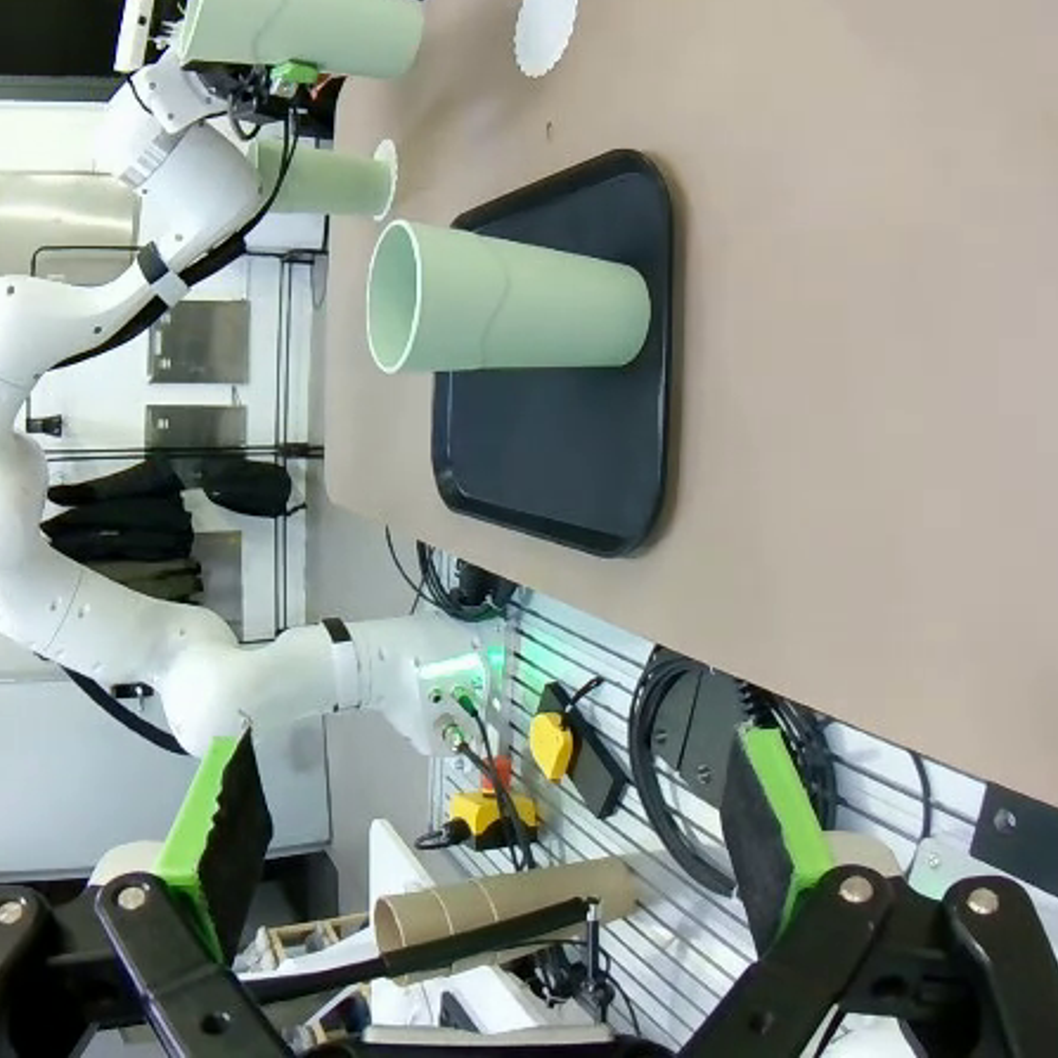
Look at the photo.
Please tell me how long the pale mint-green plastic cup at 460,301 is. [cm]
17.1 cm.
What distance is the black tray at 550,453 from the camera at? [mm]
633 mm.
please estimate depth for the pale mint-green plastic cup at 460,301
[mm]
448 mm.
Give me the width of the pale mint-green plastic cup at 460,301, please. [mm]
73 mm.
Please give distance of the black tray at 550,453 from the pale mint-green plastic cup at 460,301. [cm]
20.7 cm.
